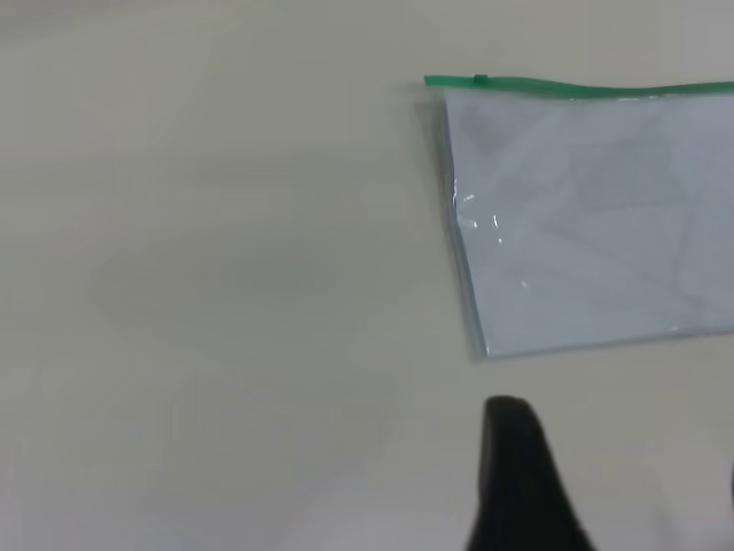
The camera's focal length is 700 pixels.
the spot at (132, 326) distance from viewpoint (centimeters) ... 49.7
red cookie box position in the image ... Red cookie box not visible.
bag (x, y) ... (595, 218)
